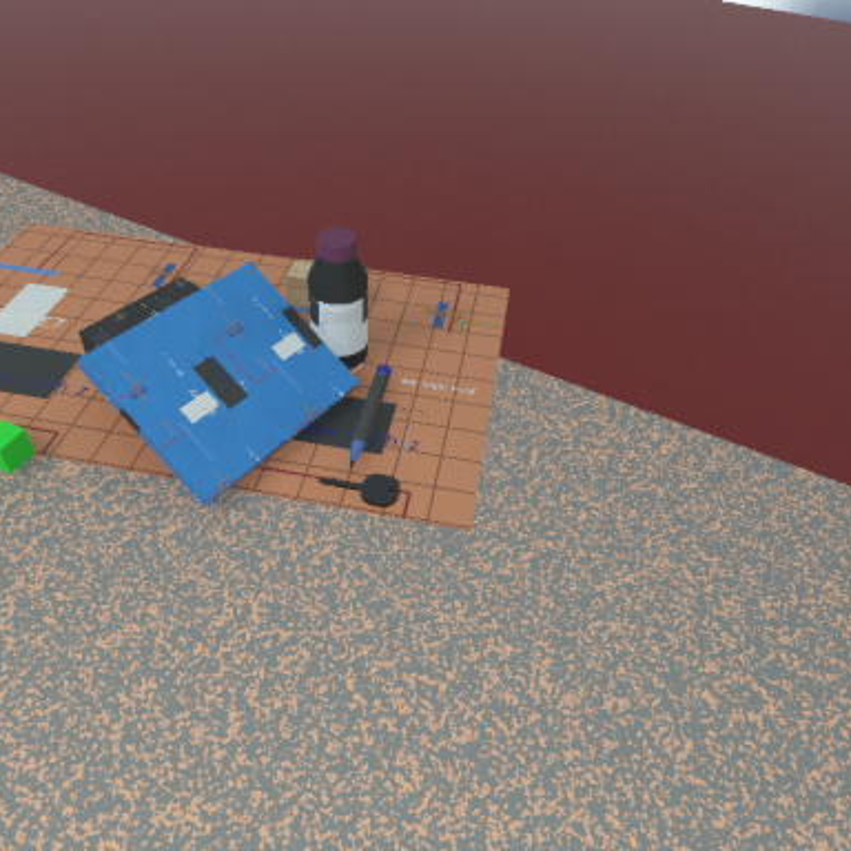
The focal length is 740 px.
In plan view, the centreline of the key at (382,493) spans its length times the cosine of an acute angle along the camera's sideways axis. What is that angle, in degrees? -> 10 degrees
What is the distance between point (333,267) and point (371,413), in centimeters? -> 12 centimeters
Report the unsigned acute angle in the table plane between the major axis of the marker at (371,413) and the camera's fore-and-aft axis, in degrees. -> 7 degrees
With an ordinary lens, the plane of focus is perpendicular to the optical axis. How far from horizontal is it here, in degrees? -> 46 degrees
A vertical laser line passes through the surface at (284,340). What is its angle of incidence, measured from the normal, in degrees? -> 30 degrees
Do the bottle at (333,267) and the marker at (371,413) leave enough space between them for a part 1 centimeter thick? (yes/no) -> yes
